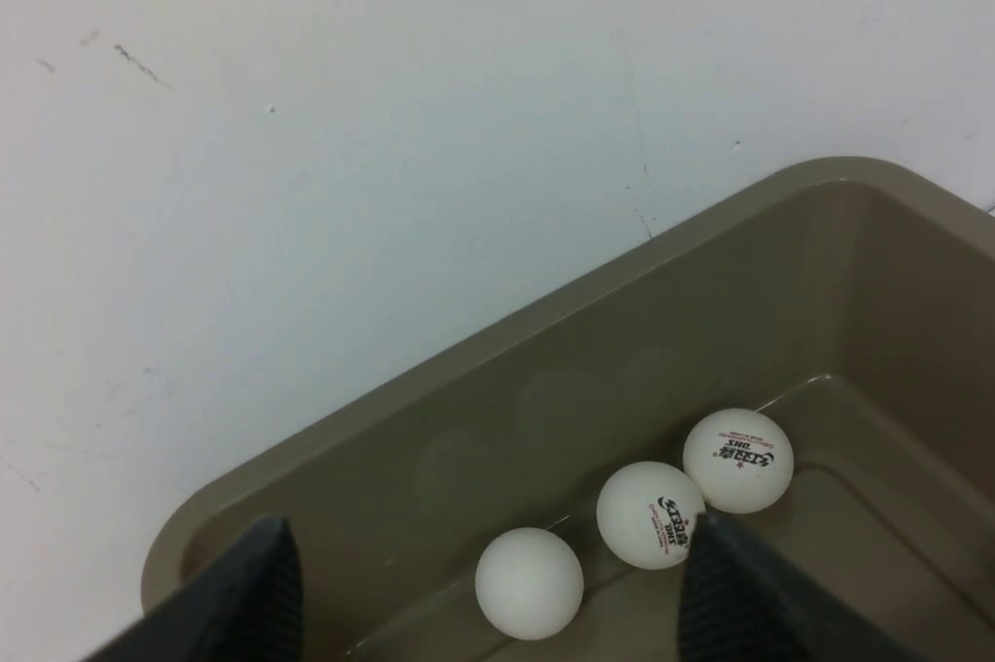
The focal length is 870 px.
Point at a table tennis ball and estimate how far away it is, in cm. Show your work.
Position in the image: (529, 572)
Edge pixels: (519, 639), (538, 528)
Size in the image = √((538 − 519)² + (639 − 528)²) = 113 px
Actual size ≈ 3.8 cm
Depth = focal length × actual size / size in the image = 870 × 3.8 / 113 = 29.3 cm
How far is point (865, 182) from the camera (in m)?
0.306
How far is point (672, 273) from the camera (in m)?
0.306
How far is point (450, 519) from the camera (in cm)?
32.0
